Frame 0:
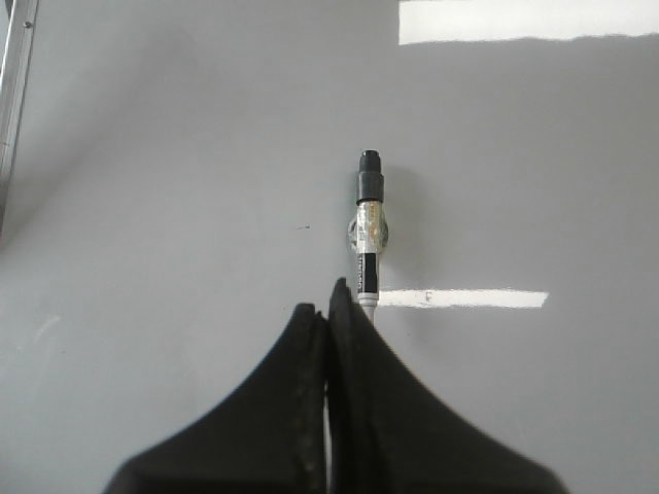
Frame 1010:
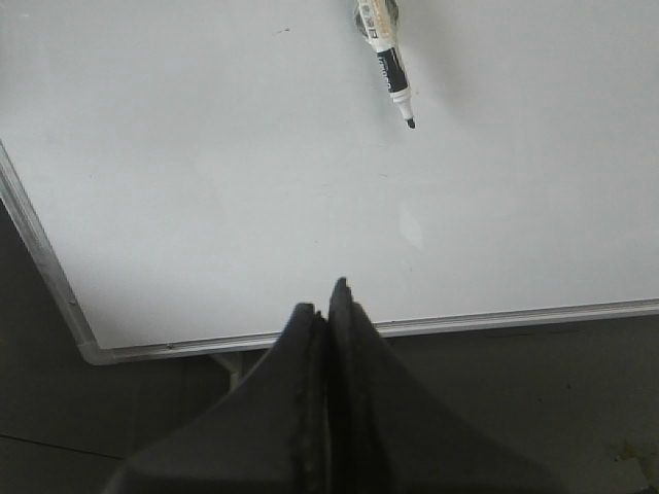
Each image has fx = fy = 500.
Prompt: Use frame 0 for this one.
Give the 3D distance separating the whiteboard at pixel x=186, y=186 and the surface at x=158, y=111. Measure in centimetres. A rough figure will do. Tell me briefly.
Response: Roughly 7cm.

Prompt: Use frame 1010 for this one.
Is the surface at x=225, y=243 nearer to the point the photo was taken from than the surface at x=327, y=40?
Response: no

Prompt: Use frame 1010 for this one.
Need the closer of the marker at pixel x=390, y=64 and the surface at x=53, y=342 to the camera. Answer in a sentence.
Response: Pretty sure it's the marker at pixel x=390, y=64.

